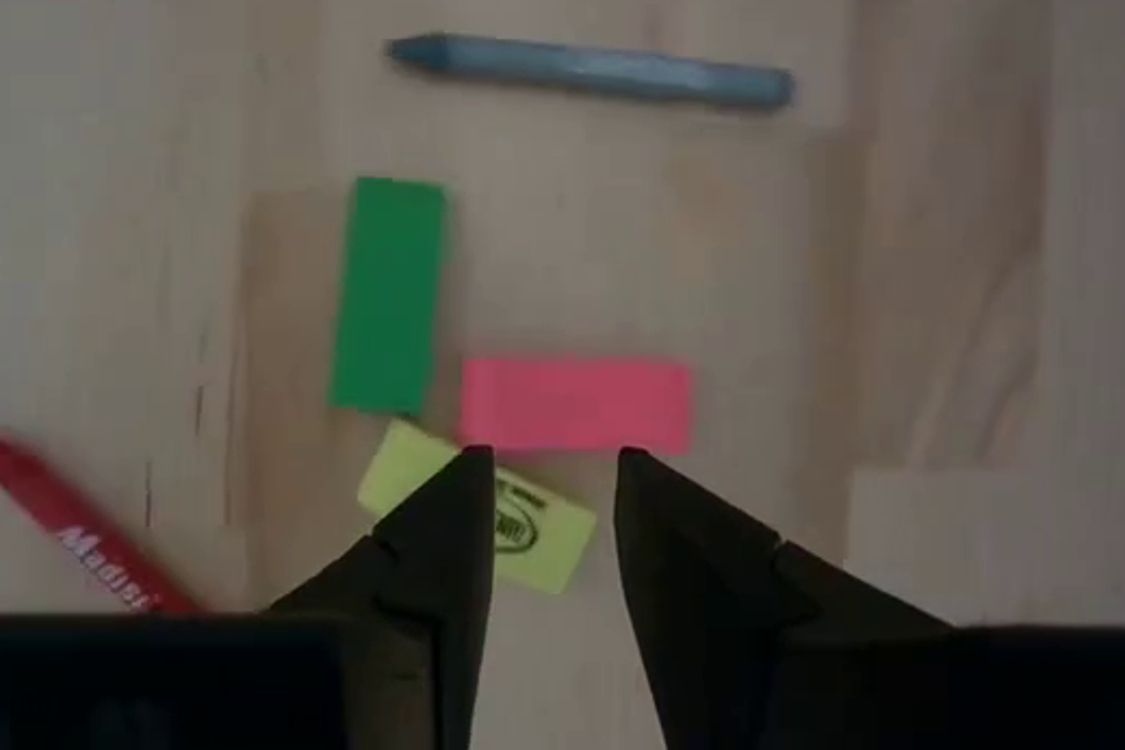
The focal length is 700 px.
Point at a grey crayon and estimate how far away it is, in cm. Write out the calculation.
Location: (595, 68)
Opposite edges: (386, 49), (793, 91)
Size in the image = √((793 − 386)² + (91 − 49)²) = 409 px
Real size ≈ 9.1 cm
Depth = focal length × real size ÷ size in the image = 700 × 9.1 ÷ 409 = 15.6 cm
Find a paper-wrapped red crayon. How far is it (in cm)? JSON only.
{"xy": [70, 525], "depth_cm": 14.2}
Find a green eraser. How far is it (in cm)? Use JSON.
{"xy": [389, 295], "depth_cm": 14.8}
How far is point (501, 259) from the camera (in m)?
0.154
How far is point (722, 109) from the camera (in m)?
0.158
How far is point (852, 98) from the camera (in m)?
0.162
